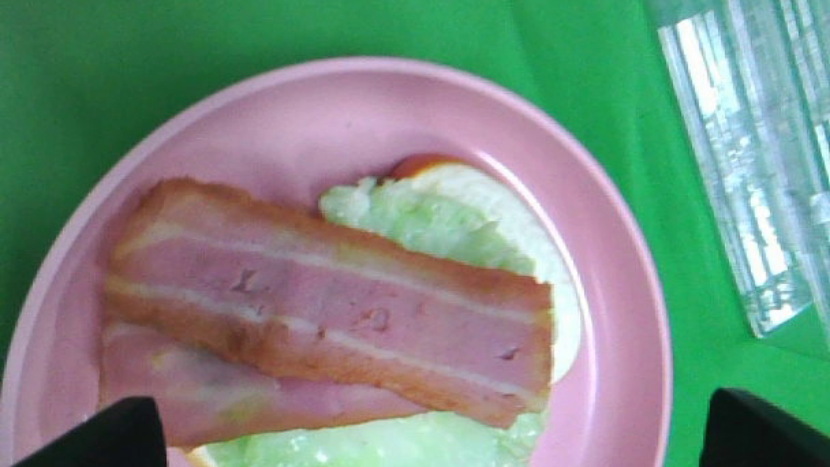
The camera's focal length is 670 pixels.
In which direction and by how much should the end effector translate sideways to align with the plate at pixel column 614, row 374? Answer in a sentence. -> Lining my fingers up with the plate at pixel column 614, row 374 takes a sideways move of 6.9 centimetres to the right.
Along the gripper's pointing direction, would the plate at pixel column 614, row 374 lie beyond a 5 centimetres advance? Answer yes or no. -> yes
